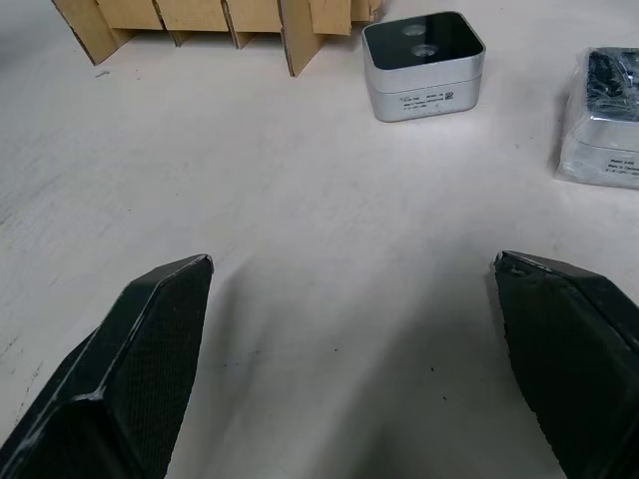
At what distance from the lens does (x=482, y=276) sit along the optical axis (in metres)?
0.11

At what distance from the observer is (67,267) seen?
0.14 meters

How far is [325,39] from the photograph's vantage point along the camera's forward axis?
0.21m

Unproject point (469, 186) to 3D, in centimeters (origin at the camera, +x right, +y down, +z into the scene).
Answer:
(5.1, -1.7, 12.9)

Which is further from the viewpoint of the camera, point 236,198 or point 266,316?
point 236,198

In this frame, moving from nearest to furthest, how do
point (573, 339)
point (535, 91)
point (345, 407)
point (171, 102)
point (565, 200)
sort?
point (573, 339)
point (345, 407)
point (565, 200)
point (535, 91)
point (171, 102)

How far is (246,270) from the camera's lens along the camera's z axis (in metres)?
0.12

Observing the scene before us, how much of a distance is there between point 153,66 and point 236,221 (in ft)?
0.49

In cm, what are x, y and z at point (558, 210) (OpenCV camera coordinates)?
(7.3, -0.9, 11.8)

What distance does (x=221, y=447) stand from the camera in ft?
0.30

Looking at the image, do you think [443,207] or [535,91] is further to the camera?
[535,91]

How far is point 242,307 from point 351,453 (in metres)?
0.05

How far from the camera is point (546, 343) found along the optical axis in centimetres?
7.4

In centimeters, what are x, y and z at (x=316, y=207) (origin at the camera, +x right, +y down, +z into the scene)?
(0.0, -1.1, 13.4)

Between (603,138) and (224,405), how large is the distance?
5.03 inches

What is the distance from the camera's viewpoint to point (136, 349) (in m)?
0.06

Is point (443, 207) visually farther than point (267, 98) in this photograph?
No

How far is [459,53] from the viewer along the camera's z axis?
142mm

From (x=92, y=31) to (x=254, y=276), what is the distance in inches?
8.38

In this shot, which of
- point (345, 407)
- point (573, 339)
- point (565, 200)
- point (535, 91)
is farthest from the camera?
point (535, 91)

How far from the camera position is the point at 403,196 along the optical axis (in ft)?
0.43

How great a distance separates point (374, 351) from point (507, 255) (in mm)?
41

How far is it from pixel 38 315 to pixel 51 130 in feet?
0.39
